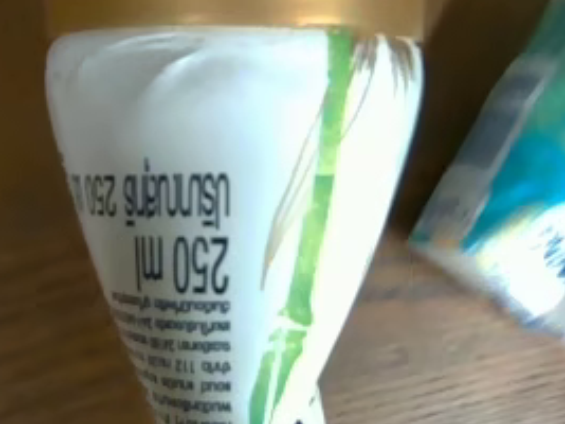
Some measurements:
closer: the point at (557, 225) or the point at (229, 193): The point at (229, 193)
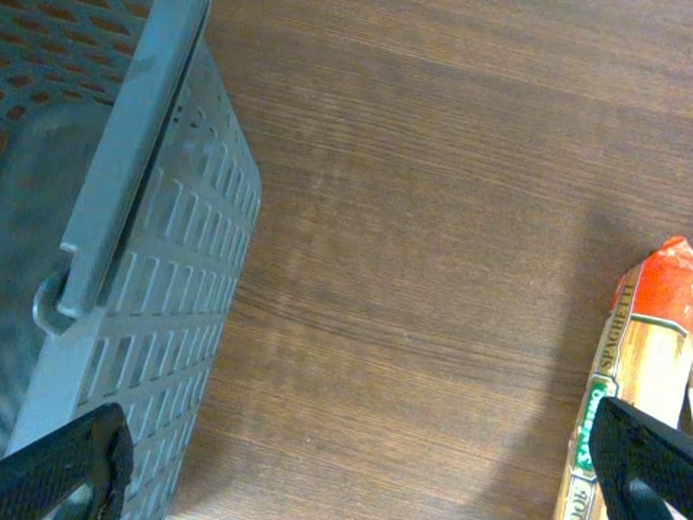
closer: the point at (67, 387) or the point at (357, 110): The point at (67, 387)
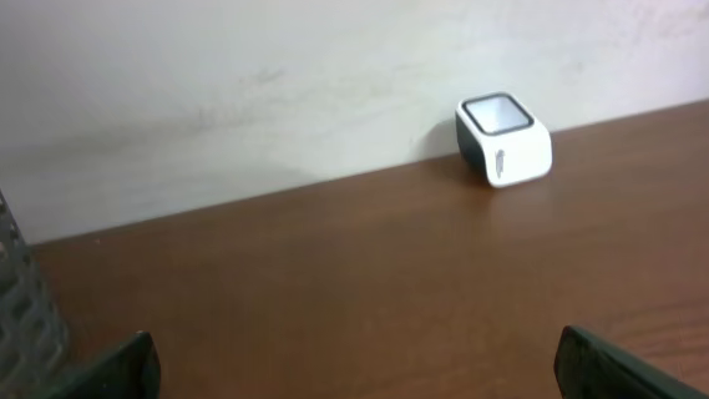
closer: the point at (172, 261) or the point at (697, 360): The point at (697, 360)
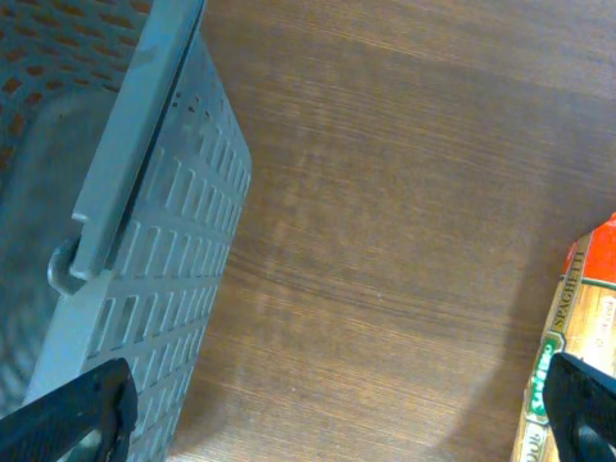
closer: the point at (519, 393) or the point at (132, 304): The point at (132, 304)
